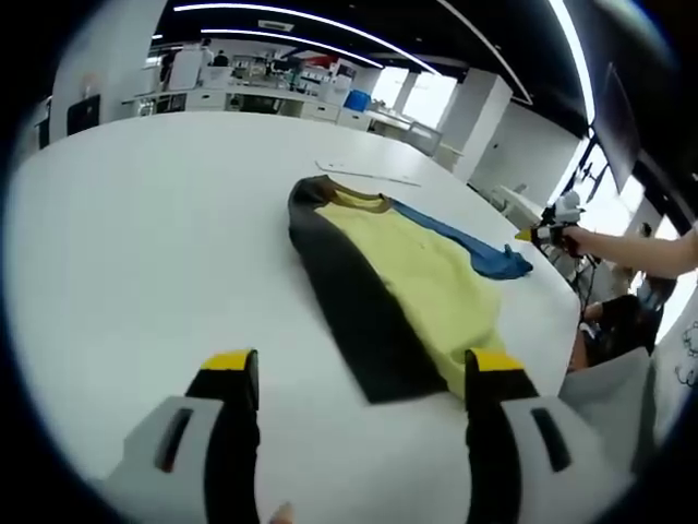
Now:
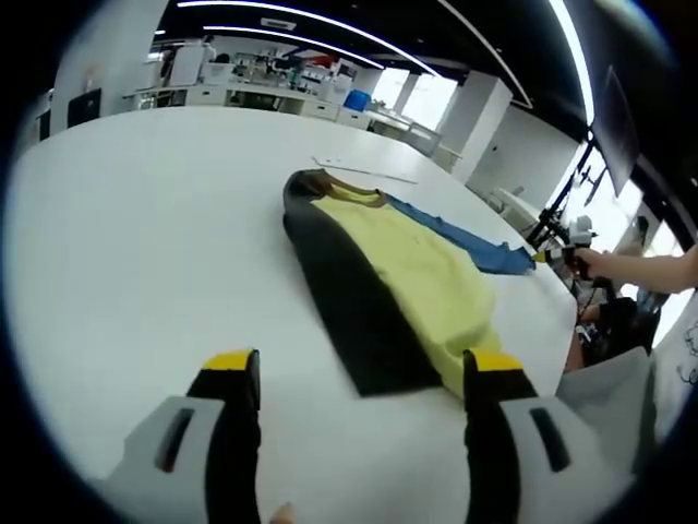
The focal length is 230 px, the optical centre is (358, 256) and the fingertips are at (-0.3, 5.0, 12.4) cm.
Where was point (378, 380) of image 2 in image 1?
[386, 387]
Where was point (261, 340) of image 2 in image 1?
[264, 345]
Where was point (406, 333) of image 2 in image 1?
[412, 341]
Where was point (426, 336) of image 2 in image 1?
[432, 344]
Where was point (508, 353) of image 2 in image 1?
[511, 355]
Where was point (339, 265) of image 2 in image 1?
[345, 274]
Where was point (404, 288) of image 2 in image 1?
[409, 296]
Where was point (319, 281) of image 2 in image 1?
[325, 290]
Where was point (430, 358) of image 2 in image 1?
[436, 365]
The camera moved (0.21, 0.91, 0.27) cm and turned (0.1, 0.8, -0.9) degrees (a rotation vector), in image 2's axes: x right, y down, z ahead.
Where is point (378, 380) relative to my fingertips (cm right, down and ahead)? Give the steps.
Match in image 1: (386, 387)
Lens distortion: too large to triangulate
Depth by eye ~ 16.2 cm
Right of the camera ~ 1.6 cm
Down from the camera ~ 9.7 cm
Offset = (right, down, depth) - fingertips = (1.6, 9.7, 16.2) - (-0.3, 5.0, 12.4) = (1.9, 4.7, 3.8) cm
If I closed now, would that point be between the fingertips? no
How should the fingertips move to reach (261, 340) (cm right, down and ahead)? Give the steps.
Match in image 1: (264, 345)
Lens distortion: too large to triangulate
Depth by eye ~ 15.4 cm
Right of the camera ~ -7.3 cm
Down from the camera ~ 6.3 cm
Offset = (right, down, depth) - fingertips = (-7.3, 6.3, 15.4) - (-0.3, 5.0, 12.4) = (-7.0, 1.3, 3.0) cm
If I closed now, would that point be between the fingertips? no
